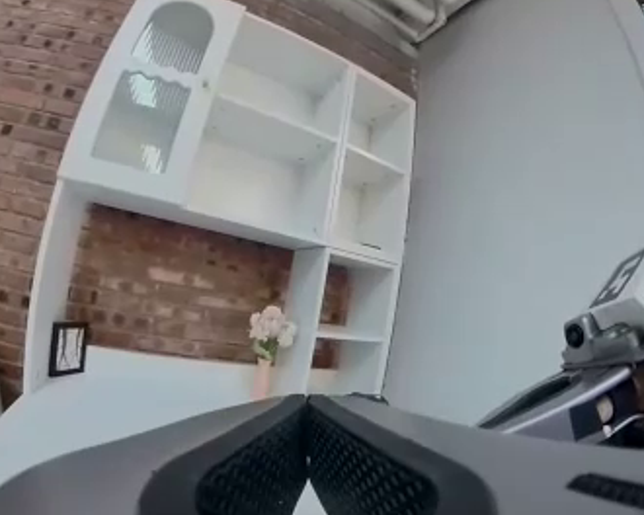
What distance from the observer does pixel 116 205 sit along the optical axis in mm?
743

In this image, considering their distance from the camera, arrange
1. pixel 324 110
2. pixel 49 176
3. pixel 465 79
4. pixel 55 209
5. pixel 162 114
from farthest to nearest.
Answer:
pixel 465 79
pixel 324 110
pixel 49 176
pixel 162 114
pixel 55 209

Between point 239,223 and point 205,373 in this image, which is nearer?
point 239,223

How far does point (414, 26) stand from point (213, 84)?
4.218 ft

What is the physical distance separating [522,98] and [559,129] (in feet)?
0.756

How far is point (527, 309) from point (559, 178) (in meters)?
0.451

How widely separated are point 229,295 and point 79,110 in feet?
2.757

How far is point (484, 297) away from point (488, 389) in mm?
326

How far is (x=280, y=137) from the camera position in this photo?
89.3 centimetres

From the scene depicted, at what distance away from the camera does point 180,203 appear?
63.5 centimetres

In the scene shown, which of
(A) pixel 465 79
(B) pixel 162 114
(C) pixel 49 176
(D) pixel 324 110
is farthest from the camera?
(A) pixel 465 79

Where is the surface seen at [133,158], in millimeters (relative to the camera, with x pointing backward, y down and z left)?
(-590, -228, 434)

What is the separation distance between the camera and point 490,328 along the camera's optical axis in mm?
956

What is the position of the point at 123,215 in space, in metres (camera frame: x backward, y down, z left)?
(-0.837, -0.135, 0.639)

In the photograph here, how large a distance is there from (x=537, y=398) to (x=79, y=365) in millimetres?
1009

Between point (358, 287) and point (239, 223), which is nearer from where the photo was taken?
point (239, 223)

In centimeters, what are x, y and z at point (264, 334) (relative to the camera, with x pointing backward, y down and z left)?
(-82.0, 22.2, 16.4)

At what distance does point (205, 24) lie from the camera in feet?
2.183

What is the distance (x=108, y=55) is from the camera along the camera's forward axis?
543 millimetres

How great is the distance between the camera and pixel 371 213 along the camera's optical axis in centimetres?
114.1

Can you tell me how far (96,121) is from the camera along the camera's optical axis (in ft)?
1.777

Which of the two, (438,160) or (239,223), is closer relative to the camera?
(239,223)

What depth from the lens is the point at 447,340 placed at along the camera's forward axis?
1.091 meters
